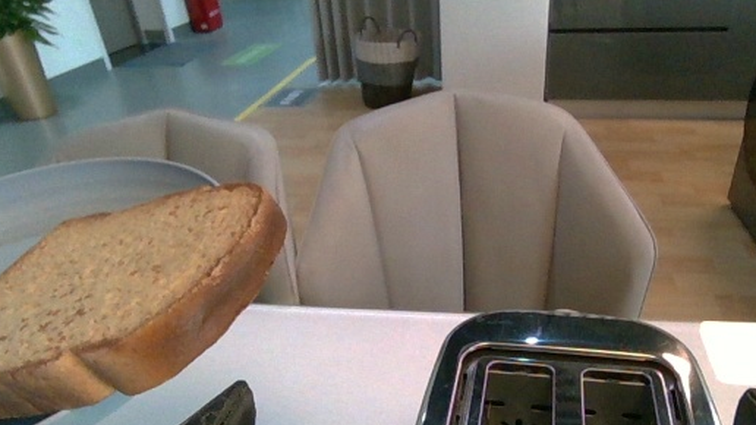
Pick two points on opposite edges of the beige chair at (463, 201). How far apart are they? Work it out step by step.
Physical size: about 44.9 cm
Edge pixels: (317, 197), (636, 207)
Size in the image = sqrt((636 - 317)^2 + (207 - 197)^2) = 319 px
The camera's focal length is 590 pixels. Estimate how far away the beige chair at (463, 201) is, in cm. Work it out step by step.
Distance = focal length * physical size / size in the image = 590 * 44.9 / 319 = 83.0 cm
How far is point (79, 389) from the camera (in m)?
0.179
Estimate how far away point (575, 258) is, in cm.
86.6
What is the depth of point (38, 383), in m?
0.179
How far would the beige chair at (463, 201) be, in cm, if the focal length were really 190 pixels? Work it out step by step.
Distance = focal length * physical size / size in the image = 190 * 44.9 / 319 = 26.7 cm
